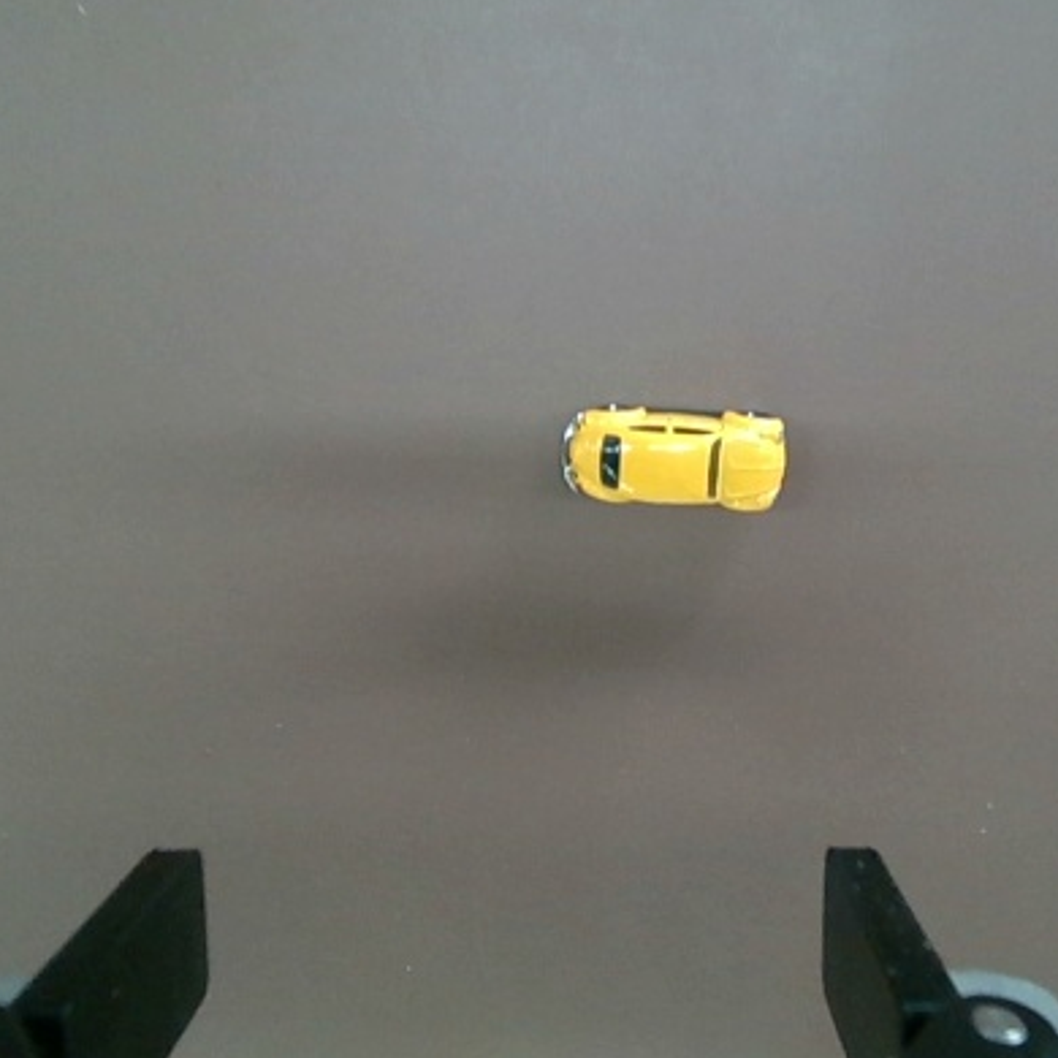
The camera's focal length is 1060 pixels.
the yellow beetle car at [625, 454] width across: 4.5 centimeters
